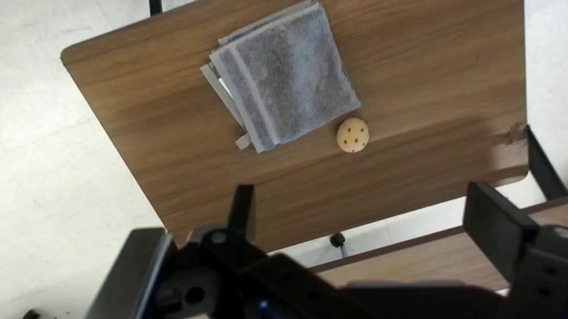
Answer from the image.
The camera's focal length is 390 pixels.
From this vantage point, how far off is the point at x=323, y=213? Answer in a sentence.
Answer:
The distance from the camera to the point at x=323, y=213 is 26.8in.
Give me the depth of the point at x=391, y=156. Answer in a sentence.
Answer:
In this image, the depth of the point at x=391, y=156 is roughly 24.7in.
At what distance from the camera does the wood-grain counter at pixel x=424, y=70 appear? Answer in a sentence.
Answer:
Seen from the camera, the wood-grain counter at pixel x=424, y=70 lies at a depth of 22.0in.
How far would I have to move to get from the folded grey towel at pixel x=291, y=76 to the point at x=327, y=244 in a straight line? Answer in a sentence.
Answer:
Taking depth into account, the folded grey towel at pixel x=291, y=76 and the point at x=327, y=244 are 47.3in apart.
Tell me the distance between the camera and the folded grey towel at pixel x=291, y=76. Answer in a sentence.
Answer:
The distance from the camera to the folded grey towel at pixel x=291, y=76 is 21.5in.
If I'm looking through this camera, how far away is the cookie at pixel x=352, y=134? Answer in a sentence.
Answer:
The camera is separated from the cookie at pixel x=352, y=134 by 22.7in.
